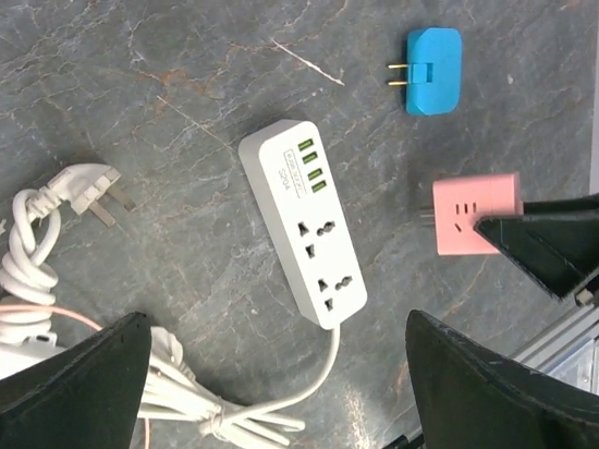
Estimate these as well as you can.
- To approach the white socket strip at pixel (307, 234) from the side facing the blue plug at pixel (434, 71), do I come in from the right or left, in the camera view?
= right
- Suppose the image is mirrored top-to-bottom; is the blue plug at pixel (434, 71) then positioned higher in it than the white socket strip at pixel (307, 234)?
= no
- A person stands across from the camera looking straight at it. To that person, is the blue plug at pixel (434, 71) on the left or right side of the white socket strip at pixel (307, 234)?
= left
